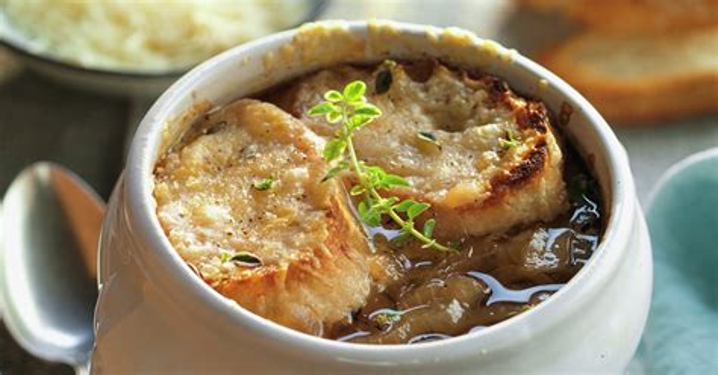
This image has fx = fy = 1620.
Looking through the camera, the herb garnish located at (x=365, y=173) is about 0.36 meters away.
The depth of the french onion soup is 0.35 meters.
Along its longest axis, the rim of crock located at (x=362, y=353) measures 0.10 meters.
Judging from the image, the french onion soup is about 0.10 meters long.
